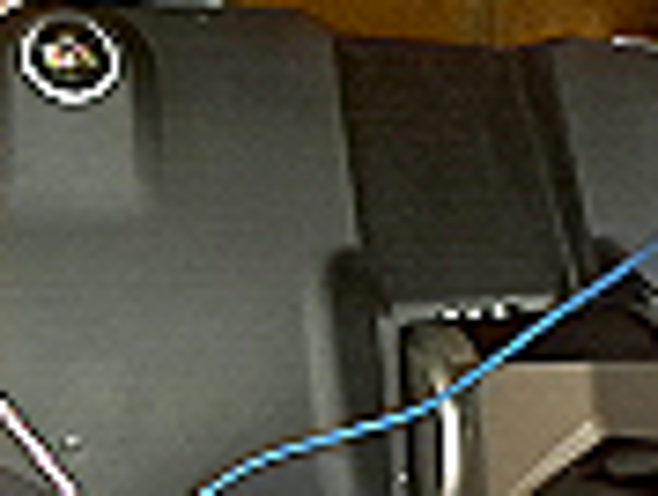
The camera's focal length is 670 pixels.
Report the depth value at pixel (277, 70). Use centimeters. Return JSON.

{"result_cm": 47.7}

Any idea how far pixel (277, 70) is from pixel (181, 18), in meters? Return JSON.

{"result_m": 0.070}

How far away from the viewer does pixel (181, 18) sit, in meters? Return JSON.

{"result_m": 0.471}

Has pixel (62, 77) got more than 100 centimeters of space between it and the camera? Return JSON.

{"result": false}

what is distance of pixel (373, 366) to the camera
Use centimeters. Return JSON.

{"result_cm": 43.1}

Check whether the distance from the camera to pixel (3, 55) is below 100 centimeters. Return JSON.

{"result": true}

